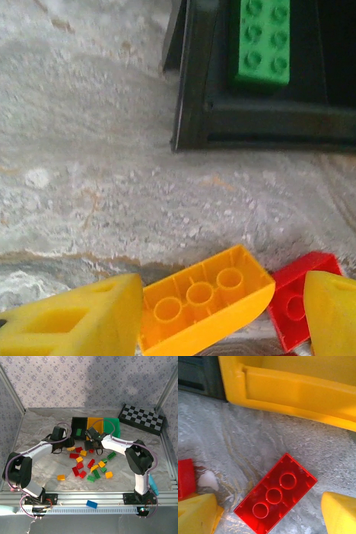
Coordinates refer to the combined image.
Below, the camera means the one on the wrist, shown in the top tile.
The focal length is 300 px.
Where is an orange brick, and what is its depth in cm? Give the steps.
Position in the image: (206, 306)
Edges: (185, 269), (218, 340)
Size in the image = √((218 - 185)² + (340 - 269)²) = 78 px
Actual size ≈ 3.6 cm
Distance from the camera = focal length × actual size / size in the image = 300 × 3.6 / 78 = 13.8 cm
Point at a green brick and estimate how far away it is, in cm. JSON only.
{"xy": [263, 39], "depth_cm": 16.8}
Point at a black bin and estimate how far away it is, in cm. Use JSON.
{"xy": [275, 123], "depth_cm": 14.5}
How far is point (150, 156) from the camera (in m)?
0.163
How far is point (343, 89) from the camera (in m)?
0.182
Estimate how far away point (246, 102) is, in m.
0.136
